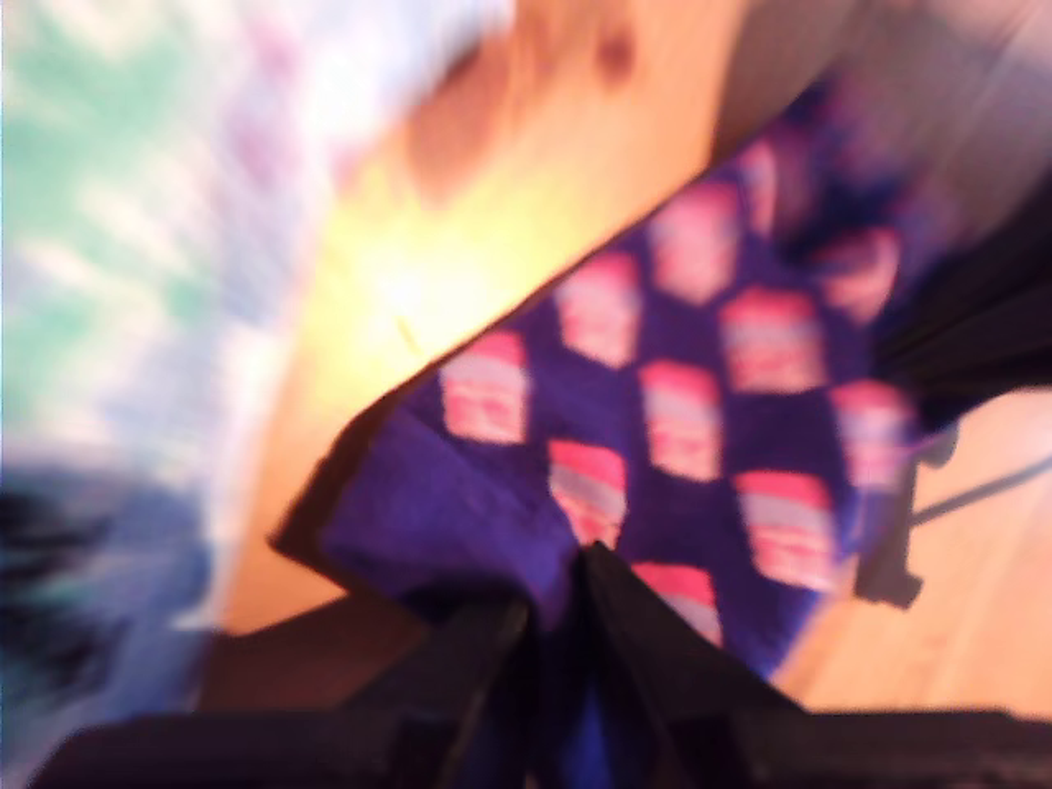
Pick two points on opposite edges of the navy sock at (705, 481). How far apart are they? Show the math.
Real size ≈ 7.9 cm
Endpoints: (557, 282), (806, 615)
Apparent size = √((806 - 557)² + (615 - 282)²) = 416 px
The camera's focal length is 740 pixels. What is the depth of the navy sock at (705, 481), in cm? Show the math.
Distance from the camera = focal length × real size / apparent size = 740 × 7.9 / 416 = 14.1 cm
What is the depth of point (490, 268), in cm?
15.8
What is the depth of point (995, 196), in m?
0.215
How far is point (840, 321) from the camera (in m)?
0.155
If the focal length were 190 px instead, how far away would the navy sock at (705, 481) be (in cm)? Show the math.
Distance from the camera = focal length × real size / apparent size = 190 × 7.9 / 416 = 3.6 cm
